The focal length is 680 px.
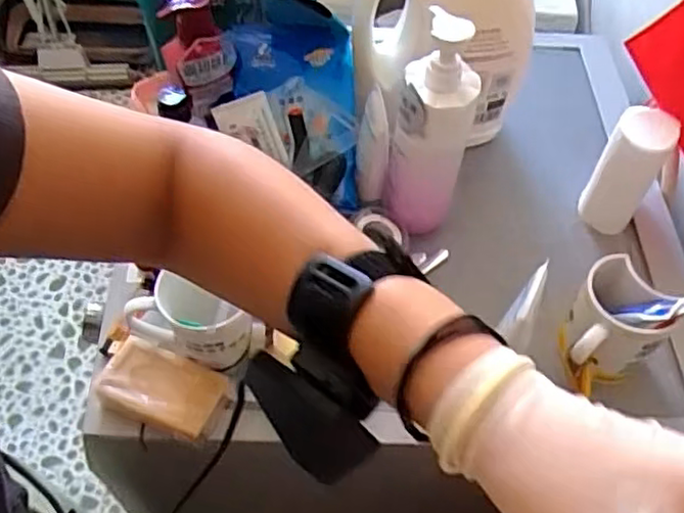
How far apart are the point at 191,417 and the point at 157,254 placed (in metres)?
0.27

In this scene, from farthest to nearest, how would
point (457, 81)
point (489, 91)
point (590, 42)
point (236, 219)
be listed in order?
point (590, 42), point (489, 91), point (457, 81), point (236, 219)

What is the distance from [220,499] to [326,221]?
902 mm

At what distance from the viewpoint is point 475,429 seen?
0.761 ft

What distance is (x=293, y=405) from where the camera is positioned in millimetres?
302

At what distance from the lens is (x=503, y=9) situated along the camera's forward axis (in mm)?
659

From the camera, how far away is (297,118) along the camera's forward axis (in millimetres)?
679

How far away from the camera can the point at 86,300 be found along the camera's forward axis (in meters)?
1.57

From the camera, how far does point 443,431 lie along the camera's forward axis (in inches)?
9.72

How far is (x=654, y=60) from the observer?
68.0 centimetres

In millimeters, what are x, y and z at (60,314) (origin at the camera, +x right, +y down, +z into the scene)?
(-641, 132, 1555)

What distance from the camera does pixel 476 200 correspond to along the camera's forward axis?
80.2 centimetres

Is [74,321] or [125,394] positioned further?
[74,321]

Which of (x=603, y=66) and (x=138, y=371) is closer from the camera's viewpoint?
(x=138, y=371)

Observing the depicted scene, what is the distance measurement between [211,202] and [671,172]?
595 mm

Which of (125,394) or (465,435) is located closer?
(465,435)

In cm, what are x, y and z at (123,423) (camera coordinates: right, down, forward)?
(-19.0, 14.6, 59.4)

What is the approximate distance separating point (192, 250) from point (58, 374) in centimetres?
128.0

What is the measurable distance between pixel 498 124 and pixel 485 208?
0.10 metres

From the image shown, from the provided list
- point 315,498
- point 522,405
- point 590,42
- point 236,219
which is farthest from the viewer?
point 315,498

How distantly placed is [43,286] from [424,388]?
1.51 m

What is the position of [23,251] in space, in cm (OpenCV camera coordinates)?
(-15.2, -0.2, 32.6)

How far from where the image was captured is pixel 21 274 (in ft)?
5.19
